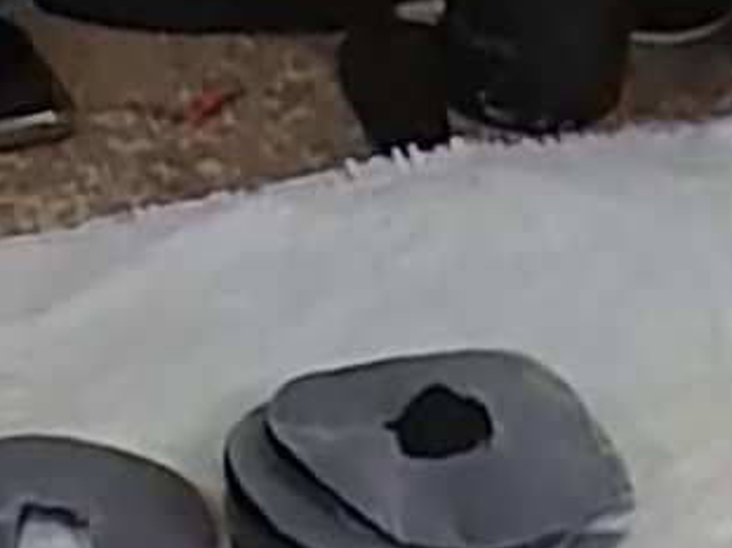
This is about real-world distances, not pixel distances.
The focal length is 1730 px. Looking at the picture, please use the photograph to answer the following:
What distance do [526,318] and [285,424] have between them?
11.1 centimetres

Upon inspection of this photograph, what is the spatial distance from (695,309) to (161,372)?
0.161 m

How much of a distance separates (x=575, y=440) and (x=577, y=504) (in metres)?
0.023

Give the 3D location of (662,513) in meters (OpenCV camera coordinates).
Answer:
(0.076, 0.062, 0.452)

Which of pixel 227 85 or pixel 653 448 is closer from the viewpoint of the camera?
pixel 653 448

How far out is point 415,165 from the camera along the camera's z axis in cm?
57.7

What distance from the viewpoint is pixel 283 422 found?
17.07 inches

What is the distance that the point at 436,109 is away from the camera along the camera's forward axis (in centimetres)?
63.1

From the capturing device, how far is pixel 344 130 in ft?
2.023

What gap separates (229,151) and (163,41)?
86 mm

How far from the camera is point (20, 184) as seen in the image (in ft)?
1.859

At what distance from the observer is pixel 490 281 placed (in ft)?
1.738

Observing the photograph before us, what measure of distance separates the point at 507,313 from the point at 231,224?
9.2 centimetres

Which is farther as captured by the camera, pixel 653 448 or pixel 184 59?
pixel 184 59

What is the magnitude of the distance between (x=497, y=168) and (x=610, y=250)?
0.175 feet

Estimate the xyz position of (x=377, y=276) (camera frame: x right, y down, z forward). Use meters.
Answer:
(0.003, 0.001, 0.535)

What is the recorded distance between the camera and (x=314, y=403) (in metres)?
0.446

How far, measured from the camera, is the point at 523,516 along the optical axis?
0.417 m

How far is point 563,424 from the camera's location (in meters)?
0.447

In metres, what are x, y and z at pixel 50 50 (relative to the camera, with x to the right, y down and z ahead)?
(-0.120, -0.085, 0.651)
